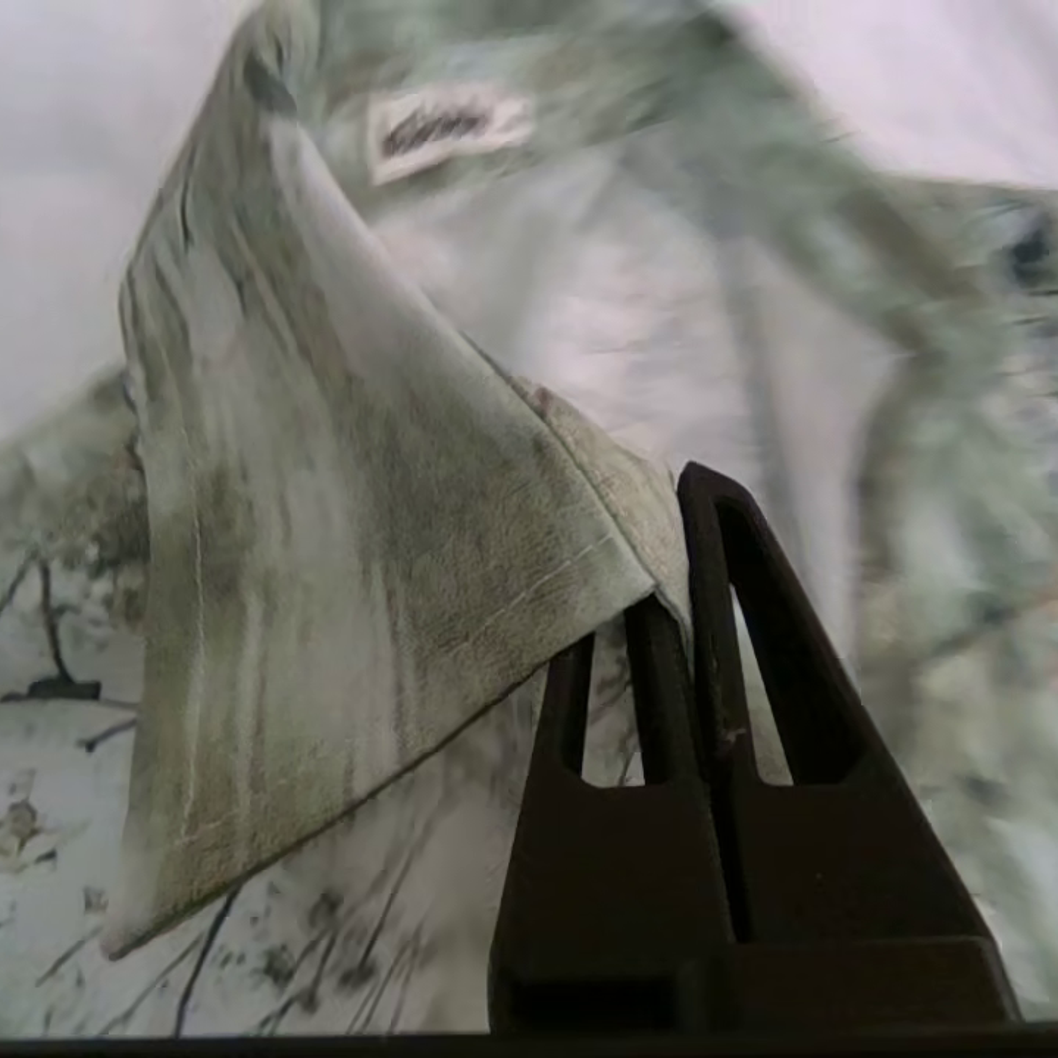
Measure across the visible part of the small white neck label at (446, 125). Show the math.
Physical size: about 1.8 cm
Endpoints: (435, 85), (455, 156)
Size in the image = sqrt((455 - 435)^2 + (156 - 85)^2) = 74 px
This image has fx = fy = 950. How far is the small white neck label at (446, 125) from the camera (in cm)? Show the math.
Distance from the camera = focal length * physical size / size in the image = 950 * 1.8 / 74 = 23.1 cm
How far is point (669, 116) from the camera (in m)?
0.277
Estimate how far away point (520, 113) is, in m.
0.254
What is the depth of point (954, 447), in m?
0.311
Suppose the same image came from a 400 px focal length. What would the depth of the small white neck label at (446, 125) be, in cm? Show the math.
Distance from the camera = focal length * physical size / size in the image = 400 * 1.8 / 74 = 9.7 cm
